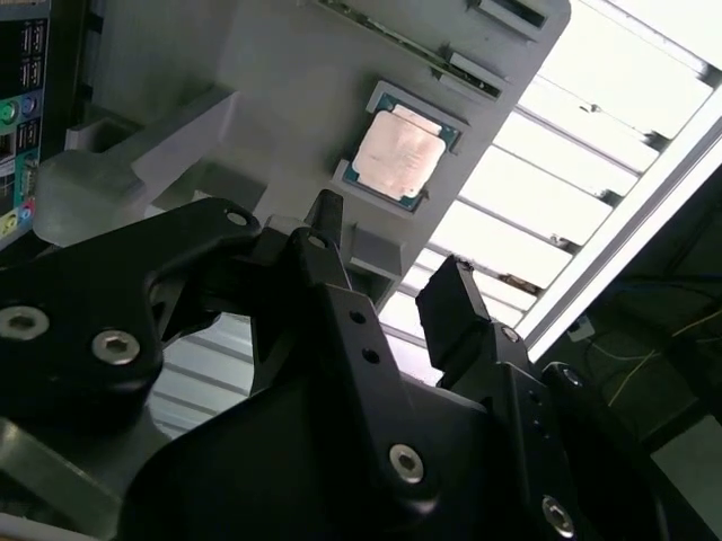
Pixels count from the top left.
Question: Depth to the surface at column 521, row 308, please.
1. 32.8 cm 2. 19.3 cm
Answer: 1

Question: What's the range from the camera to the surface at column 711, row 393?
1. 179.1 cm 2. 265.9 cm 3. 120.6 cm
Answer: 3

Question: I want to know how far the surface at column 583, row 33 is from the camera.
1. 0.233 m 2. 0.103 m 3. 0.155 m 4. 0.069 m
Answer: 1

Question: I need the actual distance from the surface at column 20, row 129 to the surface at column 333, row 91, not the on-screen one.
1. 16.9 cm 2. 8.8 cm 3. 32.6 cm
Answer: 1

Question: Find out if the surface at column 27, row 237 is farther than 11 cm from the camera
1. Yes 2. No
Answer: 1

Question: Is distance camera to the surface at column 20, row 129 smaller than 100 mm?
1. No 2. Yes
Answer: 1

